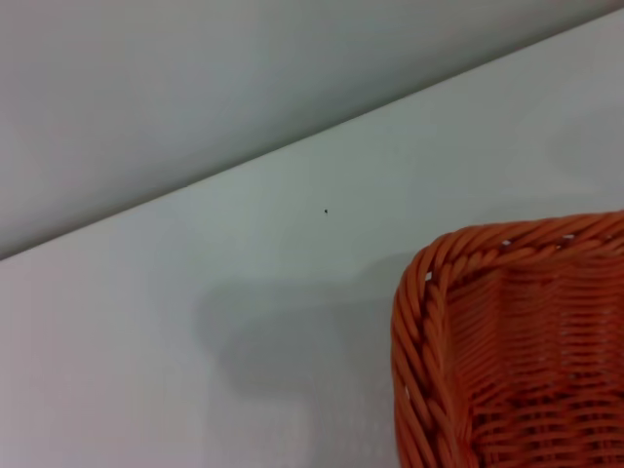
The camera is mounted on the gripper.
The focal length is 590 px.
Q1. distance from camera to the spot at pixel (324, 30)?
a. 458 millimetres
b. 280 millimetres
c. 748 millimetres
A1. b

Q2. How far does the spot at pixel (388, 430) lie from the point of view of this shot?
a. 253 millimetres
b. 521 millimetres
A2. a

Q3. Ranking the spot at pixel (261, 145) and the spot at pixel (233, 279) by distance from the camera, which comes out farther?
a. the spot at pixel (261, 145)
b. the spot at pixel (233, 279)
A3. a

